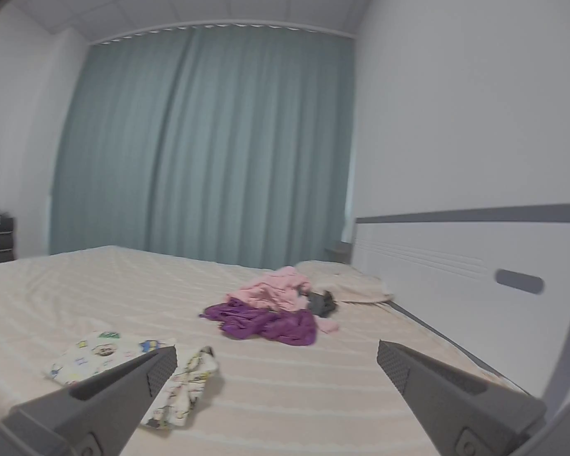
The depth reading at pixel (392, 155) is forty-six inches.
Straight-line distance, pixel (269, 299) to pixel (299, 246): forty-six inches.
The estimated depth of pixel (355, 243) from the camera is sixty-two inches.
